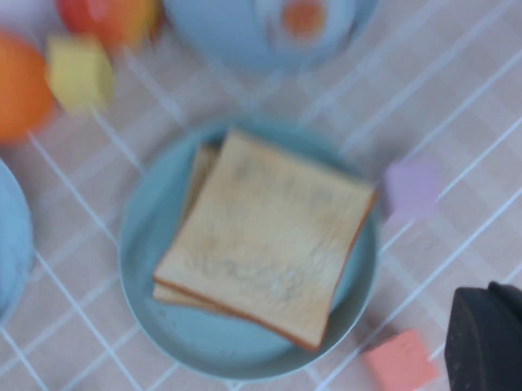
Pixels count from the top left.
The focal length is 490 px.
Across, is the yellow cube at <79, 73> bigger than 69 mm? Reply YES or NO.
NO
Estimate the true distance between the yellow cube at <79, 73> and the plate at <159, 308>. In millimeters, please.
Approximately 176 mm
